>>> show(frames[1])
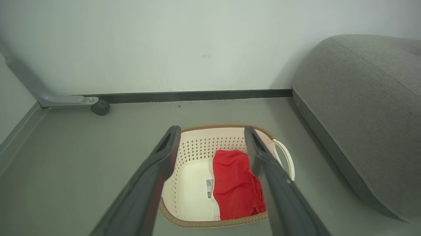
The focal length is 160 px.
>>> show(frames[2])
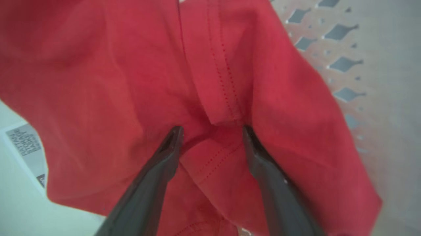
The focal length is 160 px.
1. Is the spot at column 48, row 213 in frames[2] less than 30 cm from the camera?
yep
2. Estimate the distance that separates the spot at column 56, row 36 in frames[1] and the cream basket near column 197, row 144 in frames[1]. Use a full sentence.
The cream basket near column 197, row 144 in frames[1] lies at a distance from the spot at column 56, row 36 in frames[1] of about 55.8 cm.
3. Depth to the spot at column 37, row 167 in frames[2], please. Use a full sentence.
The estimated depth of the spot at column 37, row 167 in frames[2] from the camera is 12.3 cm.
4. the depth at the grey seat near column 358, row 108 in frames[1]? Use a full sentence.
Looking through the camera, the grey seat near column 358, row 108 in frames[1] is about 41.9 cm away.
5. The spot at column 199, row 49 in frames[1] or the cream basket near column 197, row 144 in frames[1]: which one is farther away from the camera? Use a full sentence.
From the camera's viewpoint, the farther of the spot at column 199, row 49 in frames[1] and the cream basket near column 197, row 144 in frames[1] is the spot at column 199, row 49 in frames[1].
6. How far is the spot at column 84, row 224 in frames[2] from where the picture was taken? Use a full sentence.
From where the picture was taken, the spot at column 84, row 224 in frames[2] is about 14.0 cm away.
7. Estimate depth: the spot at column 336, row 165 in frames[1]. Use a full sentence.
From the look of it, the spot at column 336, row 165 in frames[1] is 56.7 cm from the camera.
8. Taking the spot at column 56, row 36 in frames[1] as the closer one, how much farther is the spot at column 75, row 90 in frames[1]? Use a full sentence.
The spot at column 75, row 90 in frames[1] is farther from the camera than the spot at column 56, row 36 in frames[1] by 15.0 cm.
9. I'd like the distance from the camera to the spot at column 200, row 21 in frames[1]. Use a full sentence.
From the look of it, the spot at column 200, row 21 in frames[1] is 50.9 cm from the camera.
